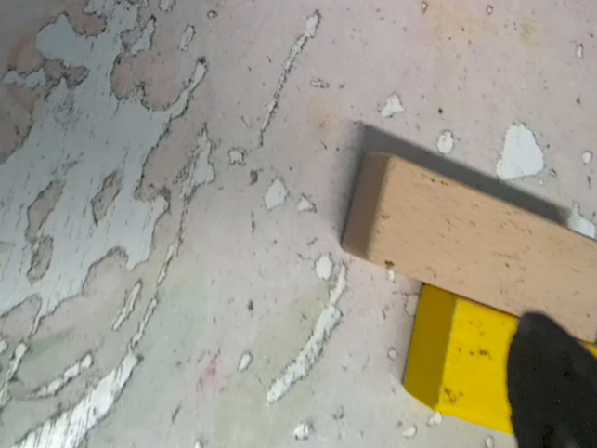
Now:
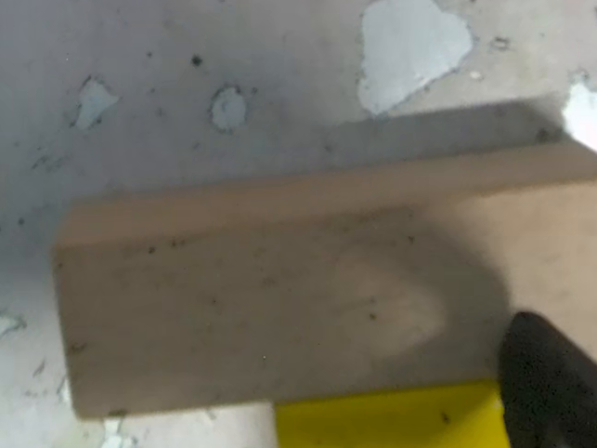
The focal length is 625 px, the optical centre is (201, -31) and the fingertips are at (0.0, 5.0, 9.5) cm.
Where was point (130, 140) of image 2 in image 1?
[401, 134]
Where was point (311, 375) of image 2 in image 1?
[476, 284]
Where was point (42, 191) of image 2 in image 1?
[353, 138]
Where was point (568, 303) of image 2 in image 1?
[577, 298]
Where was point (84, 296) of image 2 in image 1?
[398, 188]
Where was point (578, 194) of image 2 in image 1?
[589, 245]
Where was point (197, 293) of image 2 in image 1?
[443, 213]
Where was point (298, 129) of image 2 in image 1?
[469, 169]
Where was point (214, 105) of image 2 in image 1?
[440, 137]
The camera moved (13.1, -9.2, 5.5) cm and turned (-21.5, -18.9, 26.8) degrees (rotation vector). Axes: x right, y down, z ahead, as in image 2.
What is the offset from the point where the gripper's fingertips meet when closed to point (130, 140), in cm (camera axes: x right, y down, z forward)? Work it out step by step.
In image 1: (401, 134)
Lens distortion: small
With the camera's turn undone = (401, 134) rotated by (21.5, 18.9, -26.8) degrees = (669, -274)
Parallax in x = 669 − 130 = 539 px
Pixels from centre = 669 − 201 = 468 px
Depth = (focal length × move right − pixels from centre × move ahead) / parallax = (625 × 13.1 − 468 × 5.5) / 539 = (8187.5 − 2574) / 539 = 5613.5 / 539 = 10.4 cm
Right of the camera ≈ -1.2 cm
Down from the camera ≈ 2.6 cm
Offset = (right, down, depth) − fingertips = (-1.2, 2.6, 10.4) − (0.0, 5.0, 9.5) = (-1.2, -2.4, 0.9) cm
If I closed now, would that point be between the fingertips? no
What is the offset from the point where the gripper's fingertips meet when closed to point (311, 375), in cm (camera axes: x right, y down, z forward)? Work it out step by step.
In image 1: (476, 284)
Lens distortion: small
With the camera's turn undone = (476, 284) rotated by (21.5, 18.9, -26.8) degrees = (821, -155)
Parallax in y = -155 − 375 = -530 px
Pixels from centre = -155 − (-31) = -124 px
Depth = (focal length × move down − pixels from centre × move ahead) / parallax = (625 × (-9.2) − (-124) × 5.5) / (-530) = (-5750 − (-682)) / (-530) = -5068 / (-530) = 9.6 cm
Right of the camera ≈ 1.7 cm
Down from the camera ≈ 5.8 cm
Offset = (right, down, depth) − fingertips = (1.7, 5.8, 9.6) − (0.0, 5.0, 9.5) = (1.7, 0.8, 0.1) cm
If I closed now, would that point be between the fingertips? yes
